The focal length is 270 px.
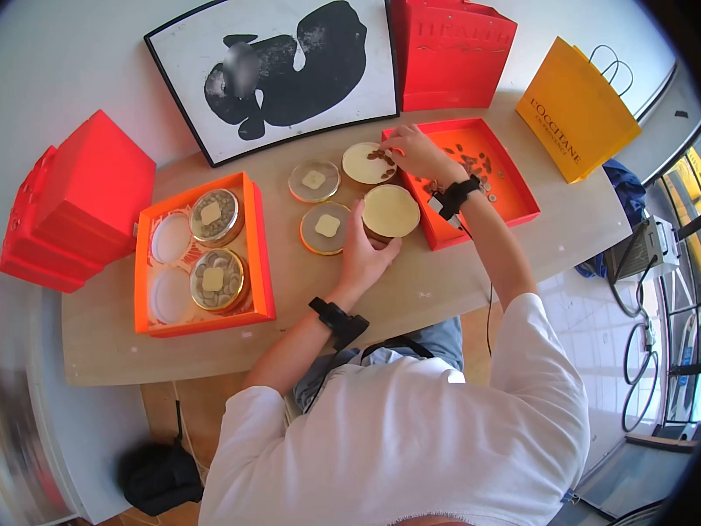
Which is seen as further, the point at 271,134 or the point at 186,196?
the point at 271,134

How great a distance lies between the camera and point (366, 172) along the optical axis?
53.0cm

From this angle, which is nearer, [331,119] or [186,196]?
[186,196]

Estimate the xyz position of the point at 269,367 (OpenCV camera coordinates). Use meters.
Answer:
(-0.129, 0.170, 0.396)

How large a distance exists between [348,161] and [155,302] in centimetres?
50.1

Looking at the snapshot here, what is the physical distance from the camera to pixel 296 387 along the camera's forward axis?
2.125ft

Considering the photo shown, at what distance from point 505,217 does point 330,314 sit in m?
0.444

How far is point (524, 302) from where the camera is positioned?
321 millimetres

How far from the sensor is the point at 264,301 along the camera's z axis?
17.47 inches

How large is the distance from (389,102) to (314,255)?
0.414 meters

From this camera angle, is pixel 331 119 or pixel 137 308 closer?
pixel 137 308

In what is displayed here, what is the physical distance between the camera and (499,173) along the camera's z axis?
56.0 centimetres

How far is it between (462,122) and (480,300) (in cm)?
42.4

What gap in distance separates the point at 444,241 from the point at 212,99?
21.81 inches

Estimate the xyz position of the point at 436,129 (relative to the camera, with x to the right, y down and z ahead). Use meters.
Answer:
(0.212, -0.320, 0.568)

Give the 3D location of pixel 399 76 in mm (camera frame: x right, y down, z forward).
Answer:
(126, -436, 515)

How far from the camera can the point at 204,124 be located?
478 millimetres

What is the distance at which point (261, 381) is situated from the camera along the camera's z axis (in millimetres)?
389

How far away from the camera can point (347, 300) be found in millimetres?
442

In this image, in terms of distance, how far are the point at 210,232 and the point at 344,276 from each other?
0.264 meters

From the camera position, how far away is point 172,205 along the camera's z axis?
46.8cm
